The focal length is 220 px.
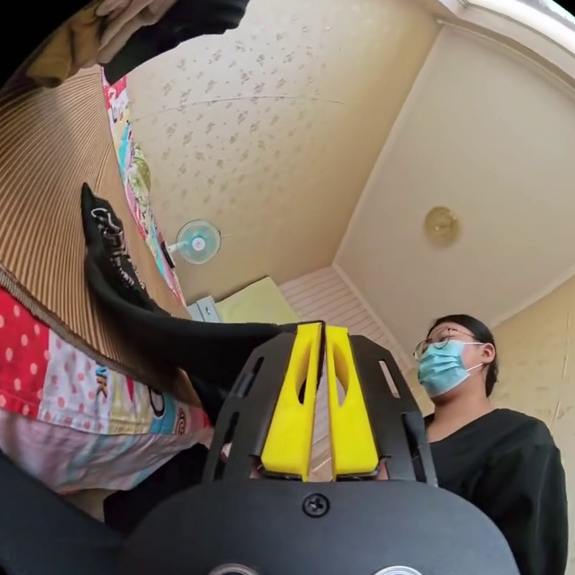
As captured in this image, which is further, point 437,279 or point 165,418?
point 437,279

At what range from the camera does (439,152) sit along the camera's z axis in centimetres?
180.7

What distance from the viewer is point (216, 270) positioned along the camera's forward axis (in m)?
2.735

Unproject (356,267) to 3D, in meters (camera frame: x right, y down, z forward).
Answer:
(1.153, -0.359, 3.682)

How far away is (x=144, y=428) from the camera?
0.311 meters

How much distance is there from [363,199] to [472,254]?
1.688 meters

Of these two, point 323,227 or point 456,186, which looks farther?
point 323,227

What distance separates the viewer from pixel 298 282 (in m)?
3.852

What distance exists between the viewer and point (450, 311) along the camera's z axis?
2205mm

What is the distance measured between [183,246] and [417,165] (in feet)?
8.301

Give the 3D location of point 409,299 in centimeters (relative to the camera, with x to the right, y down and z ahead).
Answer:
(172.6, 12.3, 288.9)

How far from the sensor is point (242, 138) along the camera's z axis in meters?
1.625

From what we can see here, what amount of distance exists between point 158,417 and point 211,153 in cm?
182.7

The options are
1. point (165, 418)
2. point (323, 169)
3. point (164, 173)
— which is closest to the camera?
point (165, 418)

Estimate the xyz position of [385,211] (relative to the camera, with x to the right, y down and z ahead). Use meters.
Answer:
(1.262, -1.061, 2.771)

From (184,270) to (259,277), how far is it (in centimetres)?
116.5

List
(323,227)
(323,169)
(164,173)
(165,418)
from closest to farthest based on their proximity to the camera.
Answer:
(165,418) → (164,173) → (323,169) → (323,227)

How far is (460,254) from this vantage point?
6.557 ft

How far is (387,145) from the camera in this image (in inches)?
91.29

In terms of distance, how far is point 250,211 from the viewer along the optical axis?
2.318 m

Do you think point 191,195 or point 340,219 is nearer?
point 191,195

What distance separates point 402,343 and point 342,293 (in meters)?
1.349

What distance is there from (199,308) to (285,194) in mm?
1691
